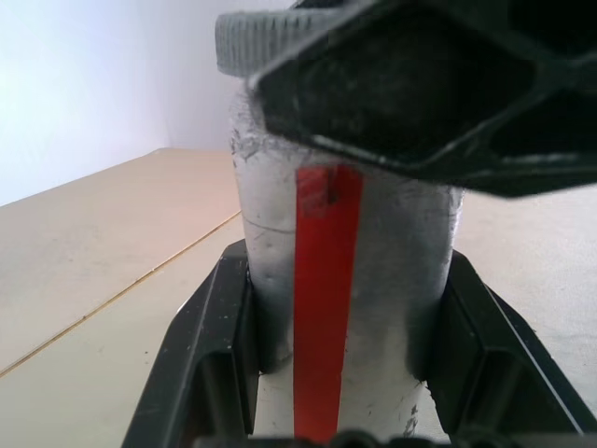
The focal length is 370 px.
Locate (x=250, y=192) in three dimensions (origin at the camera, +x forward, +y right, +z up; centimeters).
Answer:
(6.3, -0.9, 0.5)

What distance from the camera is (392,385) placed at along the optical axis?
7.4 centimetres

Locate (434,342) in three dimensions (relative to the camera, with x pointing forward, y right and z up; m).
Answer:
(0.074, 0.027, -0.024)

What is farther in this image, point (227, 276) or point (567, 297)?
point (567, 297)

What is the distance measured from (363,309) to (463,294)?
0.78 inches

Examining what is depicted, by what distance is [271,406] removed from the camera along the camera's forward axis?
8.3cm

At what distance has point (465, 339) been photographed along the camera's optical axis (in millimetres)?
62

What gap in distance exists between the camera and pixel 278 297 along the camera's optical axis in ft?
0.225

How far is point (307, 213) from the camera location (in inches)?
2.21

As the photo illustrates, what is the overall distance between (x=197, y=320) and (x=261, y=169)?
0.029 metres

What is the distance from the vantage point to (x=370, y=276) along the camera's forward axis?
0.199 ft

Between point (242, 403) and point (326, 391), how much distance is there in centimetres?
1.6

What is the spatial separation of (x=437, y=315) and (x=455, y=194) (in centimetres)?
2.5

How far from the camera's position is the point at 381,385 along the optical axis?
0.238ft

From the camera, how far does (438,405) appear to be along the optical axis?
72 mm

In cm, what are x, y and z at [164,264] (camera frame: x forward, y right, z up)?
(36.9, -13.8, -4.2)

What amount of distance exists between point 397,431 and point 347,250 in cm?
5.2

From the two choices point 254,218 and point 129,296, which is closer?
point 254,218

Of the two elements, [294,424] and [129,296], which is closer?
[294,424]

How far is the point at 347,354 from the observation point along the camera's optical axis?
0.068 m
